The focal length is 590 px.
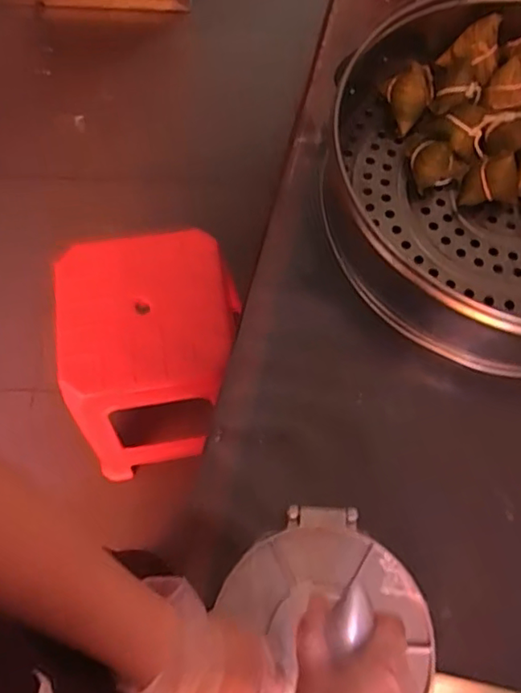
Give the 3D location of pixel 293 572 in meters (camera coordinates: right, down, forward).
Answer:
(0.031, 0.206, 0.547)

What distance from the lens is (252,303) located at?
0.668 m

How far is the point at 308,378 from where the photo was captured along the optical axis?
24.89 inches

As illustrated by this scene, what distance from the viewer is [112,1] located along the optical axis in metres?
1.813

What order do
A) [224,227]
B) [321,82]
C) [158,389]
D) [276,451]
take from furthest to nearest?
[224,227] > [158,389] > [321,82] > [276,451]

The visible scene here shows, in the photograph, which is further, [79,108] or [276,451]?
[79,108]

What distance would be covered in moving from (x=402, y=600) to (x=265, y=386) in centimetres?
23.7

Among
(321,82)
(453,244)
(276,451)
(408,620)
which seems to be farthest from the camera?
(321,82)

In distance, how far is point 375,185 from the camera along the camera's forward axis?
0.707 meters

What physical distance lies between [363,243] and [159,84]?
52.81 inches

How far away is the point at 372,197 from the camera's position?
0.701 m

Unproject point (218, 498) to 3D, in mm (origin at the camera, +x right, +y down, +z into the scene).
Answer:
(-40, 149, 591)

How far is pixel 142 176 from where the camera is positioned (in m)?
1.803

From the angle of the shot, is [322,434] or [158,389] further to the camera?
[158,389]

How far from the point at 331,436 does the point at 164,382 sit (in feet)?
1.329

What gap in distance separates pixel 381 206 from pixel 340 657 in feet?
1.623

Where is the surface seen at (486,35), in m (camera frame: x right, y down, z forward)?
(0.274, -0.377, 0.690)

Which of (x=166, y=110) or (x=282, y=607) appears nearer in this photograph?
(x=282, y=607)

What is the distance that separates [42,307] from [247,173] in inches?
27.05

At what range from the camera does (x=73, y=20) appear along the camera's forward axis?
75.79 inches

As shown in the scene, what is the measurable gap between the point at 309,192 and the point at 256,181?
1045 mm

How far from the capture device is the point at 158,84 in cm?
177.2

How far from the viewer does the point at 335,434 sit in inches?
24.27
